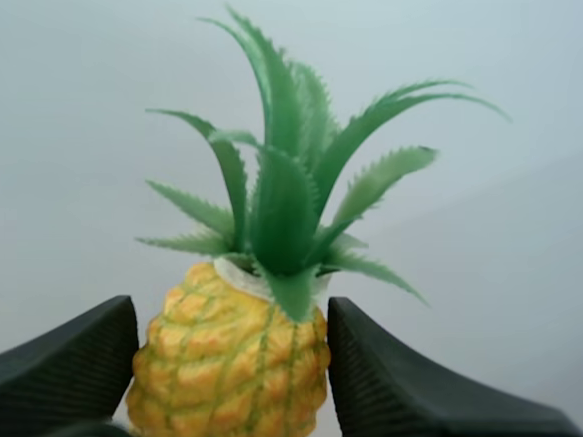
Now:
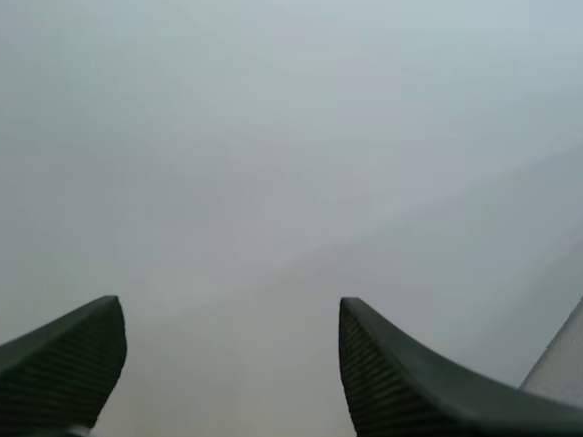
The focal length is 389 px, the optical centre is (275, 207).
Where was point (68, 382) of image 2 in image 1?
on the gripper
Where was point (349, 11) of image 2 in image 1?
out of view
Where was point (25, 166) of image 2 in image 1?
[61, 99]
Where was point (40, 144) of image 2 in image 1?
[74, 70]
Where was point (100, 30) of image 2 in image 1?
out of view
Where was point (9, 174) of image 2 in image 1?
[44, 110]
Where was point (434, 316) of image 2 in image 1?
[575, 295]
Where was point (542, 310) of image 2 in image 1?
out of view
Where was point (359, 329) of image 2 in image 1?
on the gripper
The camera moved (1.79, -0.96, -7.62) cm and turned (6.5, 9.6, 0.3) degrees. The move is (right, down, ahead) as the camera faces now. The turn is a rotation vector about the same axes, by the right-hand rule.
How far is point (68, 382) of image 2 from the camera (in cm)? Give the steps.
In image 1: it moves with the camera, so can't triangulate
Depth by eye ≈ 8.8 cm
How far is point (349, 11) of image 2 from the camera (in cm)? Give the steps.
In image 1: out of view, so can't triangulate
Depth by eye ≈ 27.9 cm
